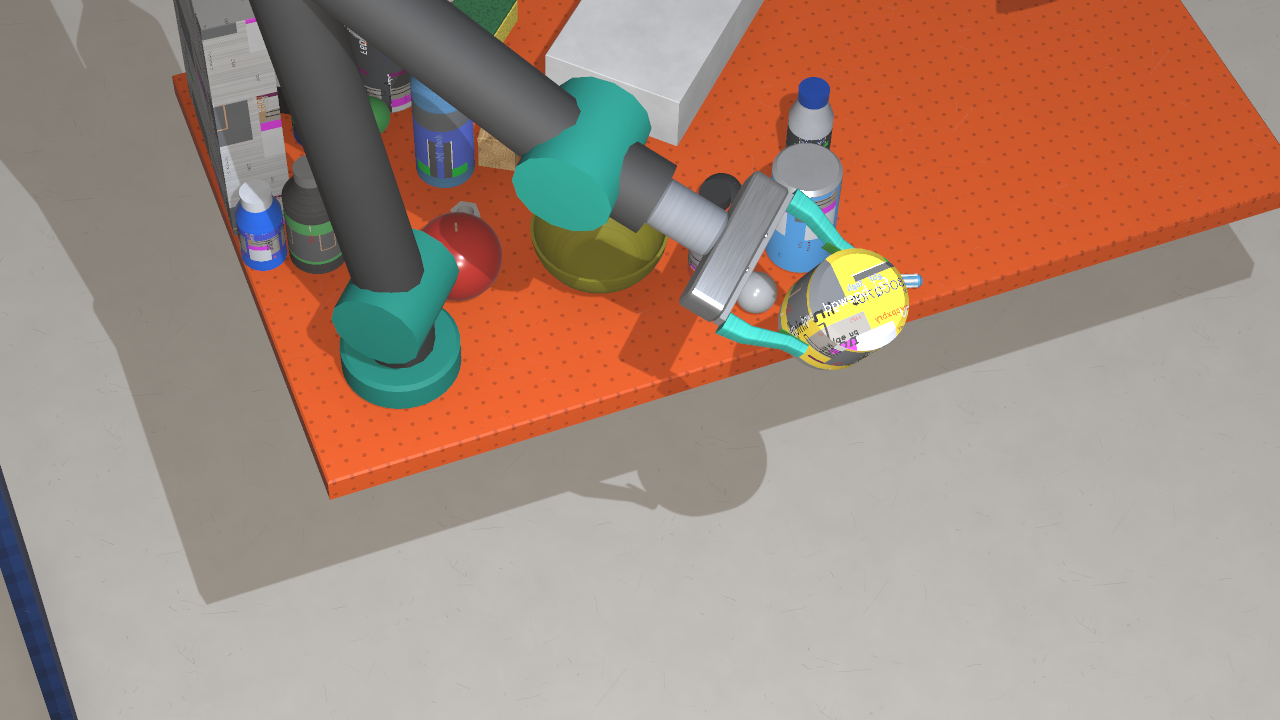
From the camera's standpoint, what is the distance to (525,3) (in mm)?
2742

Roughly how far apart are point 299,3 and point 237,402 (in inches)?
54.64

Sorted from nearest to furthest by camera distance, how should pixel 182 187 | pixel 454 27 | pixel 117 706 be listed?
pixel 454 27
pixel 117 706
pixel 182 187

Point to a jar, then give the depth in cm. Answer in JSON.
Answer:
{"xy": [845, 308], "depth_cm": 211.5}

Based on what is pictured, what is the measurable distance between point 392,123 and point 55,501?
0.92 meters

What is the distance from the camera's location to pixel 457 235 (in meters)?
2.46

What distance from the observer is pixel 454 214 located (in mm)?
2484

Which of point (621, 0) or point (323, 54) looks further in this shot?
point (621, 0)

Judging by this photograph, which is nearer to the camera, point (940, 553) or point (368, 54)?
point (368, 54)

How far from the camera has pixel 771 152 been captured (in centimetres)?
263.1

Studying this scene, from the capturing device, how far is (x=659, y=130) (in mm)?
2625

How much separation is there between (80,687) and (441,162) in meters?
0.95

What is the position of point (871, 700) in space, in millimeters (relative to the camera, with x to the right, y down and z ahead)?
(277, 407, 3166)

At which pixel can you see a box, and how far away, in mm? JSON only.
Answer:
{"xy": [233, 95], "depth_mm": 2398}

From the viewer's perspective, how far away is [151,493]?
10.879 feet

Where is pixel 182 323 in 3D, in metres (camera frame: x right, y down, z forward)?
(-0.600, -0.048, 3.472)

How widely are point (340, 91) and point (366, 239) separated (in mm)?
171

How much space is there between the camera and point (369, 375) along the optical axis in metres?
2.42

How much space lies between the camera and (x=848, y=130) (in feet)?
8.69
